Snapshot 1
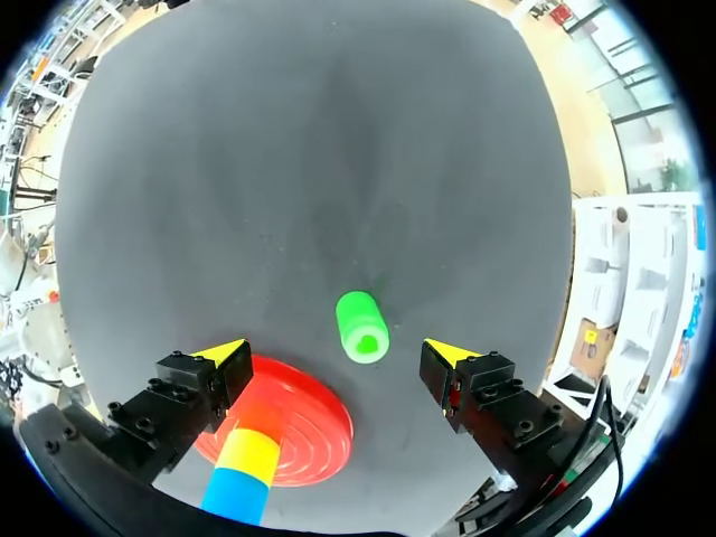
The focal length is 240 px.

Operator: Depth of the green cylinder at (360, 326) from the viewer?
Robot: 110 mm
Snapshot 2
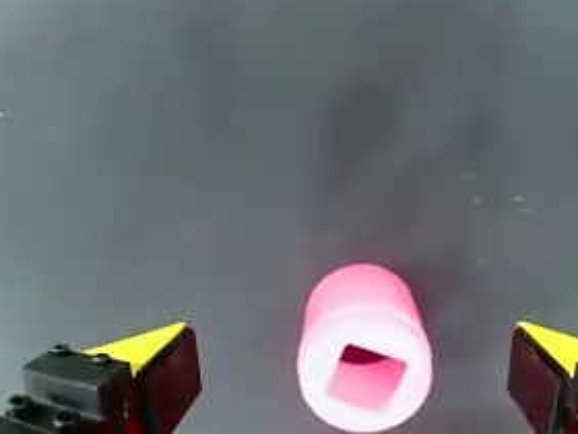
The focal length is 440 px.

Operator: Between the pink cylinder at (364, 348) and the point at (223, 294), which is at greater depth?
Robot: the point at (223, 294)
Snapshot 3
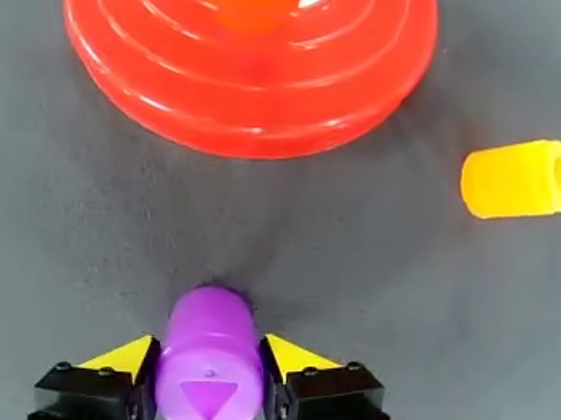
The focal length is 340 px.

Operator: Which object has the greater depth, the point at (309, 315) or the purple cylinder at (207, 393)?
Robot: the point at (309, 315)
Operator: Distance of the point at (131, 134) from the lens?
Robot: 127 mm
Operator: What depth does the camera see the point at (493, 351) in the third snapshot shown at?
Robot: 152 mm
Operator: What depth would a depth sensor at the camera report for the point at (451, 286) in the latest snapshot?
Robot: 146 mm
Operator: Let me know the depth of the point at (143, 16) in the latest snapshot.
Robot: 105 mm
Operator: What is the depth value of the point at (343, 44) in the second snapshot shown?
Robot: 146 mm
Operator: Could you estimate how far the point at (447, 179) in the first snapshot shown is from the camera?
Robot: 151 mm
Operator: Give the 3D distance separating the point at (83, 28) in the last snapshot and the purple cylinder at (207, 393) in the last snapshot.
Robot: 134 mm
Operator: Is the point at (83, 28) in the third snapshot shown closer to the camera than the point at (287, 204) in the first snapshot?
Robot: yep
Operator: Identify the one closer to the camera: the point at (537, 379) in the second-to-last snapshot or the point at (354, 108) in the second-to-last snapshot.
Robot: the point at (537, 379) in the second-to-last snapshot
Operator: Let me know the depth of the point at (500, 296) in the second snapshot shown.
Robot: 145 mm
